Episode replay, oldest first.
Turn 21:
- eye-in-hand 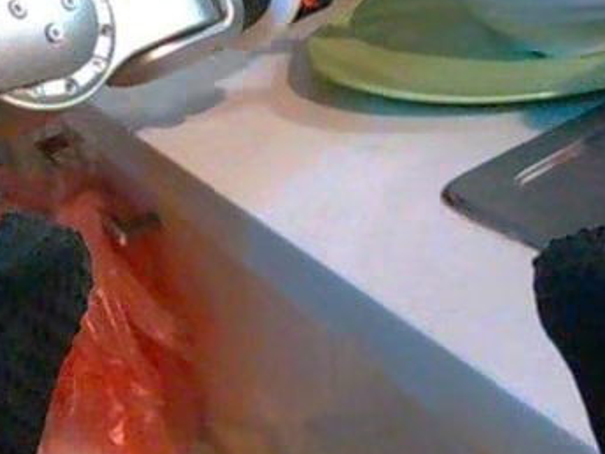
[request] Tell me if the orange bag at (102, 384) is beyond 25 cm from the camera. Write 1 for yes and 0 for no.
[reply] 1
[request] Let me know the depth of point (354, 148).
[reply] about 35.5 cm
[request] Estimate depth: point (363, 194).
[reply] about 31.8 cm
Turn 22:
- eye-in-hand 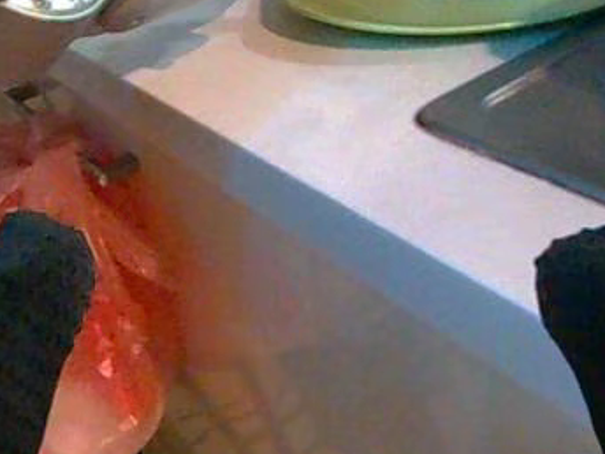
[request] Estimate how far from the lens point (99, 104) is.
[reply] about 44.7 cm
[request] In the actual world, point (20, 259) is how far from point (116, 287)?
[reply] about 39.6 cm
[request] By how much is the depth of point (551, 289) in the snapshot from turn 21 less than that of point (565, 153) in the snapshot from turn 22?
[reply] 18.8 cm
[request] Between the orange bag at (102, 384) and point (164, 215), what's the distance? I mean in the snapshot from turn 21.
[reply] about 12.2 cm
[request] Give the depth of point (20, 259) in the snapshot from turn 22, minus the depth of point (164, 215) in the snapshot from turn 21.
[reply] -33.4 cm
